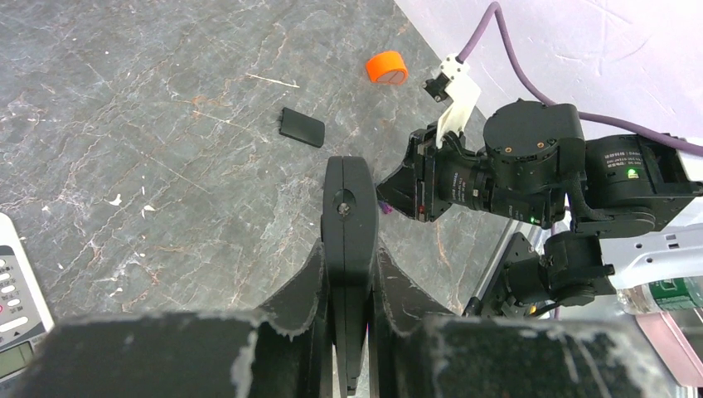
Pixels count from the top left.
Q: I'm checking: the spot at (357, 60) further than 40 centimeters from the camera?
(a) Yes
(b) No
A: a
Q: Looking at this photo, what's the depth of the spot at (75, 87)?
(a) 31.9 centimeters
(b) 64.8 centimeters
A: a
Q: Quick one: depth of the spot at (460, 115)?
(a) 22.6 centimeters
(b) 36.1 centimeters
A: b
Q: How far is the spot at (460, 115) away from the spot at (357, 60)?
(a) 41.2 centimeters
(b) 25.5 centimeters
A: b
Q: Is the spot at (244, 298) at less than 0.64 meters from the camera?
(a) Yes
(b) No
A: a
